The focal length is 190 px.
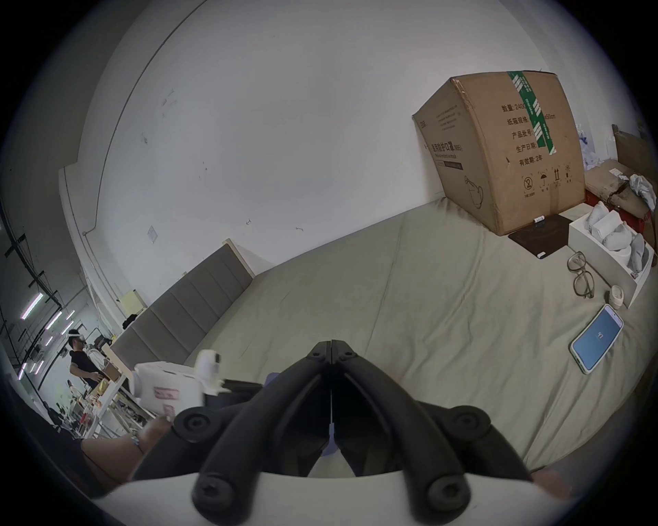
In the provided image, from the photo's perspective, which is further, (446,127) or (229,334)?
(229,334)

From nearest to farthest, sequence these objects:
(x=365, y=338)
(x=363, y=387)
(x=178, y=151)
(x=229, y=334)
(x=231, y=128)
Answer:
1. (x=363, y=387)
2. (x=365, y=338)
3. (x=229, y=334)
4. (x=231, y=128)
5. (x=178, y=151)

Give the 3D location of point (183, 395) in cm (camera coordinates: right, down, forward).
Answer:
(-16.7, 15.2, 14.7)

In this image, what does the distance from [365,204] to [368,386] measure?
1.136 m

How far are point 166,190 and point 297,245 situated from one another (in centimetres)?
143.2

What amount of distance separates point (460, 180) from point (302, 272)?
34.84 inches

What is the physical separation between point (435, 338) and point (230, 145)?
1.494 metres

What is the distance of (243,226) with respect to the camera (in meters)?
1.354

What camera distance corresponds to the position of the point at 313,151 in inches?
39.86

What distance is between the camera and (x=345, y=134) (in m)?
0.930

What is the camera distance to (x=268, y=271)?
142.5 cm

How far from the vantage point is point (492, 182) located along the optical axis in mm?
399

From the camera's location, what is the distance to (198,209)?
4.456 ft

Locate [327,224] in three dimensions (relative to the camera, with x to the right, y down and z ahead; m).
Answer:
(-0.009, -0.248, 1.223)

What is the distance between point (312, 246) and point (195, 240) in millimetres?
1146

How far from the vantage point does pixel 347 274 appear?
765 mm

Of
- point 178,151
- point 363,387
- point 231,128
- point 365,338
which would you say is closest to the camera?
point 363,387

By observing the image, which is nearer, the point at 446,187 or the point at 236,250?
the point at 446,187

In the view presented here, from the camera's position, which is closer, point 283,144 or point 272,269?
point 283,144

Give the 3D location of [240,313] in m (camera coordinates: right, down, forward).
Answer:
(-0.493, 0.278, 0.991)

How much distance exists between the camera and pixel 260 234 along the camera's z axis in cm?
136.0

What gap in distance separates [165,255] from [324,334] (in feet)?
7.471

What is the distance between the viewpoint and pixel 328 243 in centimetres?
123.5
